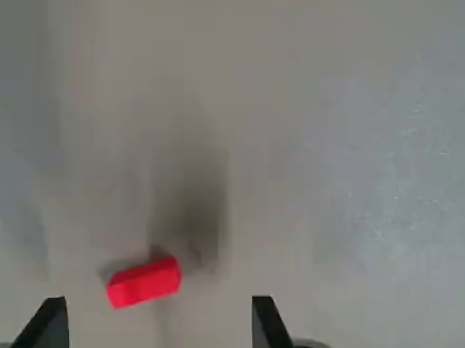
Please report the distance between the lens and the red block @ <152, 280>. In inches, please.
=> 7.0 in
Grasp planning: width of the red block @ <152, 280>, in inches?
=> 0.6 in
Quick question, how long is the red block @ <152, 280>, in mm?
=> 33 mm
